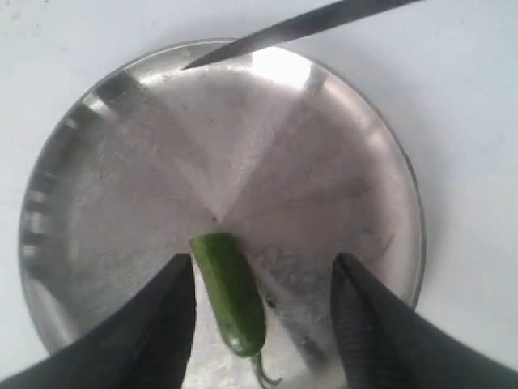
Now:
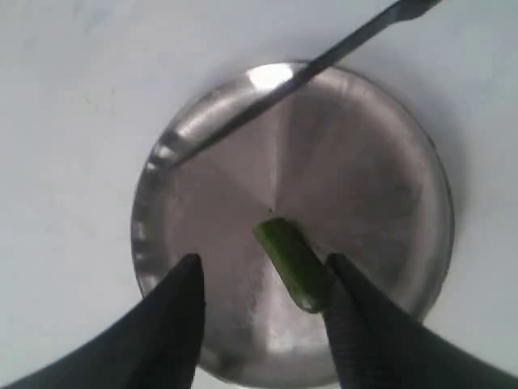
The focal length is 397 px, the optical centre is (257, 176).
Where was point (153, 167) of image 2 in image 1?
[74, 125]
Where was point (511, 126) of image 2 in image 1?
[499, 198]
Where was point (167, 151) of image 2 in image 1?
[101, 107]
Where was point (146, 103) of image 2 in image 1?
[85, 39]
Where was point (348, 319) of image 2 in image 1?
on the gripper
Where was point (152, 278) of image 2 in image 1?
[38, 265]
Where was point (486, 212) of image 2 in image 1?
[453, 284]
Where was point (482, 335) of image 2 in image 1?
out of view
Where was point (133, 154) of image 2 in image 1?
[51, 98]
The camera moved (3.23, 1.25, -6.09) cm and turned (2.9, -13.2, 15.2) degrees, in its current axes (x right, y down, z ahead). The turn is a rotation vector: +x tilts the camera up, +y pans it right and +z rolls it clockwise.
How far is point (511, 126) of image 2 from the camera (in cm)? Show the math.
Match in image 1: (499, 198)
Lens distortion: small
Without the rotation = (499, 198) rotated by (-2.9, 13.2, -15.2) degrees = (646, 134)
Shift in x = 646 − 511 = 135 px
Pixels from centre = 646 − 257 = 389 px
Depth = (focal length × move right − pixels from centre × move ahead) ÷ shift = (397 × 3.23 − 389 × (-6.09)) ÷ 135 = (1282.31 − (-2369.01)) ÷ 135 = 3651.32 ÷ 135 = 27.0 cm
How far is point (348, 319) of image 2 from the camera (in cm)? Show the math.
Match in image 1: it moves with the camera, so can't triangulate
Depth ≈ 9.0 cm
